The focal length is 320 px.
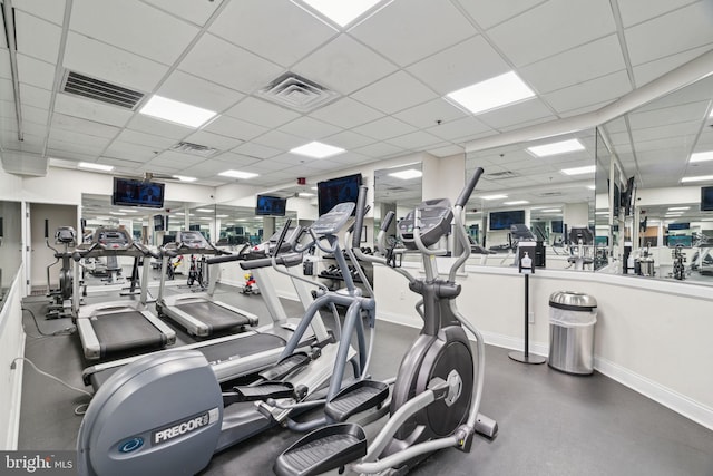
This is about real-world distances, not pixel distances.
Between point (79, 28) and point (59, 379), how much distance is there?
2797 millimetres

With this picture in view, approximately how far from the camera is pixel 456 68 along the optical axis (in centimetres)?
270

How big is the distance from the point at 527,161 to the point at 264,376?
4468mm

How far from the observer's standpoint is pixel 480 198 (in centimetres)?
510

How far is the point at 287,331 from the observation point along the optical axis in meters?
3.83

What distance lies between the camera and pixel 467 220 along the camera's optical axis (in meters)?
4.99

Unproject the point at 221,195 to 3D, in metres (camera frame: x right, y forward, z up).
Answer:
(-3.93, 9.27, 1.23)

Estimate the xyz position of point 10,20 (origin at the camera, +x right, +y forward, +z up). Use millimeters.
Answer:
(-2315, 2137, 1454)

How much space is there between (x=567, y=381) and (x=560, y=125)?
2.85 metres

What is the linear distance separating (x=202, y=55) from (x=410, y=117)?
7.26 ft

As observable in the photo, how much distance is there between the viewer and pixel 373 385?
6.78 feet

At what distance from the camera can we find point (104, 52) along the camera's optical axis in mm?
2549

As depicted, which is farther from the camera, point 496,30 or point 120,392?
point 496,30

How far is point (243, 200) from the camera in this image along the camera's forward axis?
877 cm

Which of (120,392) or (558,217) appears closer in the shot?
(120,392)

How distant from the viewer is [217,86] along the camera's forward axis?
3.09 m

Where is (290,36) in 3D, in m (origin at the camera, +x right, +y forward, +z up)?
(-0.48, 2.31, 1.46)

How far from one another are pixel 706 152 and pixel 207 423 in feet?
13.7

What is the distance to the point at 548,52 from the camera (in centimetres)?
245

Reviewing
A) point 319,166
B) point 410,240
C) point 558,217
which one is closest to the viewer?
point 410,240

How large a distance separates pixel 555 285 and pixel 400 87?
273cm

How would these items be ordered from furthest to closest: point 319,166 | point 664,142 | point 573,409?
point 319,166
point 664,142
point 573,409

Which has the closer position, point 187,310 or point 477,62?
point 477,62
